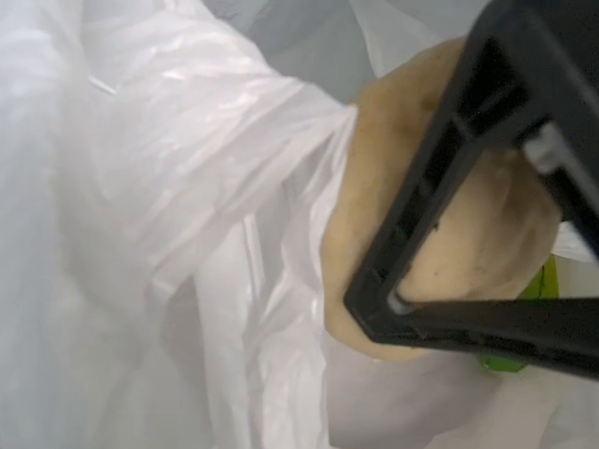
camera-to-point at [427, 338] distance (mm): 99
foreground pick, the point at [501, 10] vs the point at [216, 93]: point at [501, 10]
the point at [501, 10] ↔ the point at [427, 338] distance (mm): 57
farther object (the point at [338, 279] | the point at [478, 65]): point at [338, 279]
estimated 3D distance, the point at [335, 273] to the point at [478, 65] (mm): 46
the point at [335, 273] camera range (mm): 102
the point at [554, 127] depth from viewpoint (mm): 72
